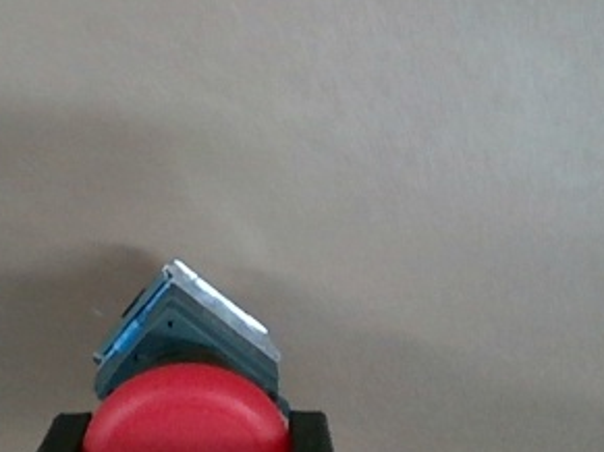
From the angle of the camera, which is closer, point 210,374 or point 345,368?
point 210,374

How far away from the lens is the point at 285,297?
0.25m

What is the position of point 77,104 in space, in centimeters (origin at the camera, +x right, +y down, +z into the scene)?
(-6.6, -3.6, 23.2)

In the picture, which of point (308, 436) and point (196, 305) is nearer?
point (308, 436)

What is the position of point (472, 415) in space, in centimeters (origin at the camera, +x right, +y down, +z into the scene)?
(5.4, 6.0, 26.8)

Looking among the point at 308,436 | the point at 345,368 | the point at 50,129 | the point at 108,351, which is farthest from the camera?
the point at 345,368

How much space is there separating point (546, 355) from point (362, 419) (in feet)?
0.21

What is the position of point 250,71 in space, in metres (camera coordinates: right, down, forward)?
(-0.016, -0.046, 0.238)

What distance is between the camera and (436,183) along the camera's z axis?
25.3 centimetres

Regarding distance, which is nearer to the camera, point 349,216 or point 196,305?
point 196,305

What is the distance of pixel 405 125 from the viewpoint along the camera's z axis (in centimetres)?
24.8

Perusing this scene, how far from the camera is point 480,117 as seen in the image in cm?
25.1

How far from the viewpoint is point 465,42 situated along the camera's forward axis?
0.25m

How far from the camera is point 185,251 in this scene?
24.5cm

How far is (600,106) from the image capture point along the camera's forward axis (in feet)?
0.84

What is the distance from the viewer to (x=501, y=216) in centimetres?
25.7

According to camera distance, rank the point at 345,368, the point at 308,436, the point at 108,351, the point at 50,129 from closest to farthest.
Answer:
the point at 308,436
the point at 108,351
the point at 50,129
the point at 345,368

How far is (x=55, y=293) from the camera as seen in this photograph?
241 mm

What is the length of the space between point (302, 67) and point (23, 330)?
116 millimetres

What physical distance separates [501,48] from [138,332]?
13.9 cm

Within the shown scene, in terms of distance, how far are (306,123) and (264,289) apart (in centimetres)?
5.2

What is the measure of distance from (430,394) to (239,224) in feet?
0.27
